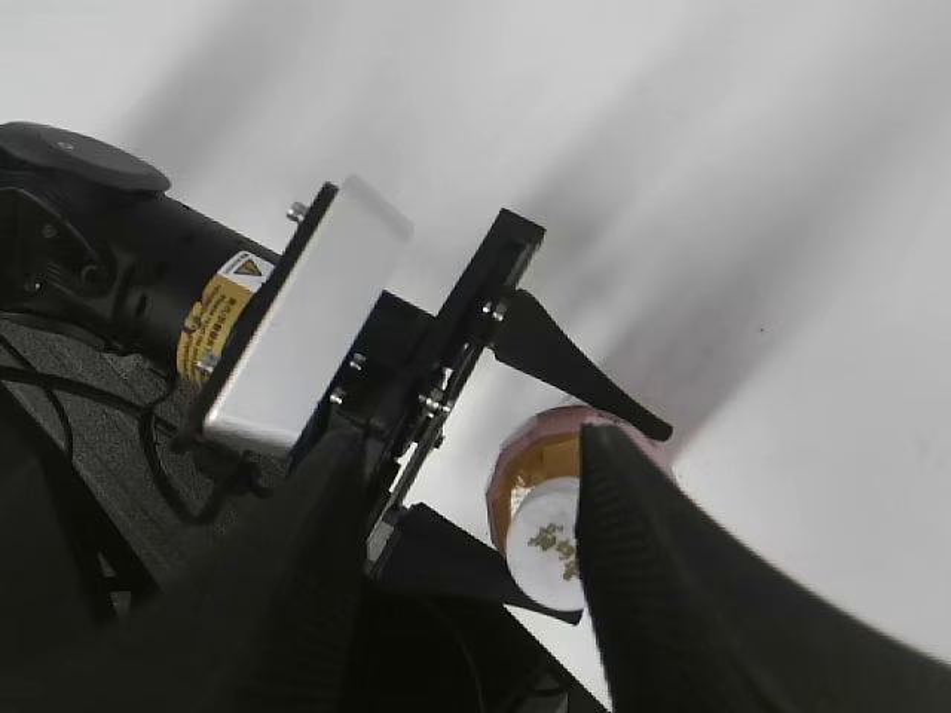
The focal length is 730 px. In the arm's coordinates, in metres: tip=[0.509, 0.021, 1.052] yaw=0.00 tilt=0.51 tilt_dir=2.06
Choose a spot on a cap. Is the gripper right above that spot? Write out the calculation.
Cap: at (549, 545)
Where the gripper would land: (555, 417)
Error right in the image ~ 0.005 m
Error up in the image ~ -0.026 m
Image right, in the arm's axes = (cos(yaw), sin(yaw)) = (cos(0.00), sin(0.00)) = (1.000, 0.000)
Image up, in the arm's axes = (-sin(yaw), cos(yaw)) = (0.000, 1.000)
Move = error right * image right + error up * image up = 0.005 * (1.000, 0.000) + (-0.026) * (0.000, 1.000) = (0.005, -0.026) m
Target = tip + move = (0.509, 0.021) + (0.005, -0.026) = (0.514, -0.005) m
Distance to move = sqrt(0.005**2 + (-0.026)**2) = 0.026 m
Lined up (within 0.02 m)? 0.026 >= 0.02, so no
